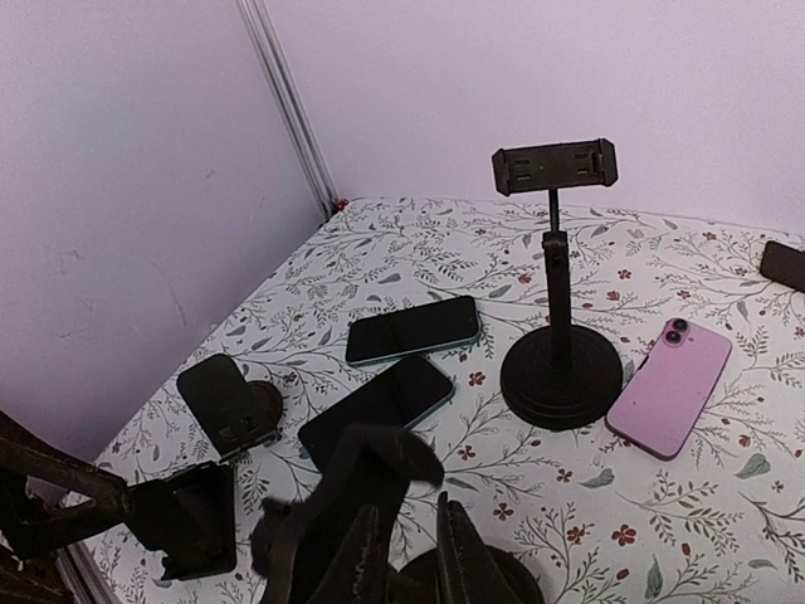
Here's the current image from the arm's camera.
Measured from the fingertips, the black phone at pixel (400, 395) is 30.3 centimetres away.
Taken left-right from the claw, the phone stand at pixel (560, 371) is located 13.5 centimetres to the right.
In the pointing direction, the distance still to close between the jaws and the phone stand at pixel (560, 371) is 22.8 centimetres.
